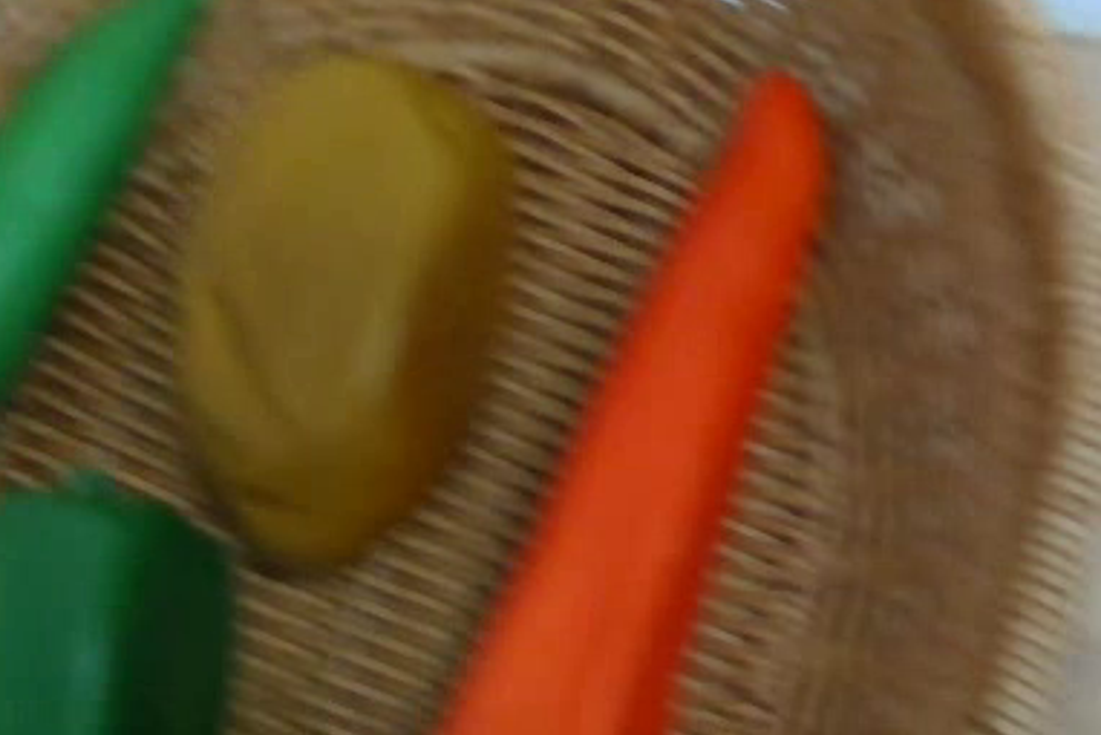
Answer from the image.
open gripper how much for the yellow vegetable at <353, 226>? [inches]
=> 2.2 inches.
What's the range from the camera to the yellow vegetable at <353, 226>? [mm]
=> 297 millimetres.
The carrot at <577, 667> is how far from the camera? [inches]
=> 11.6 inches.
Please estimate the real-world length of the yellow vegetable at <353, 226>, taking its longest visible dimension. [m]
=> 0.089 metres.
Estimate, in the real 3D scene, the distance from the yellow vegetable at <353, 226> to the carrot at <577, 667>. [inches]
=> 3.3 inches.
